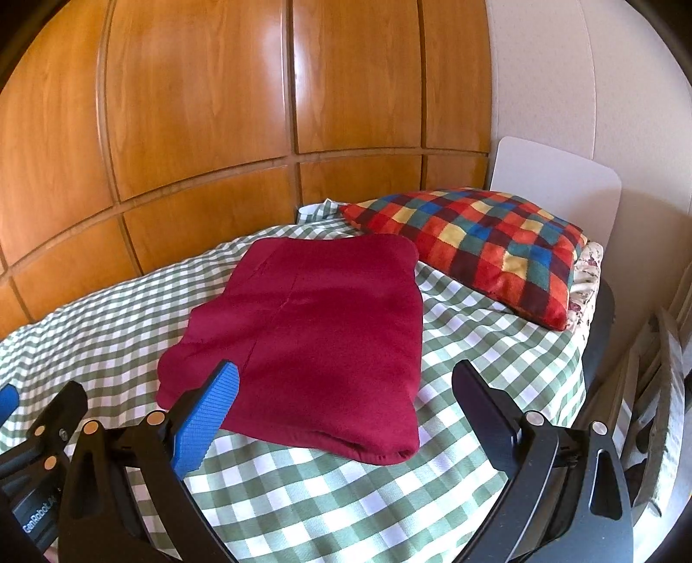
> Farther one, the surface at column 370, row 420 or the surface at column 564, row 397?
The surface at column 564, row 397.
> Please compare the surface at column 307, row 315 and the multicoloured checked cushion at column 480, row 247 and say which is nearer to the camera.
The surface at column 307, row 315.
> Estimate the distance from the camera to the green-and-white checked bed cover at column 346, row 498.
142 millimeters.
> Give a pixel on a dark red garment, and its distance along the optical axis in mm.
column 312, row 321, 208 millimeters
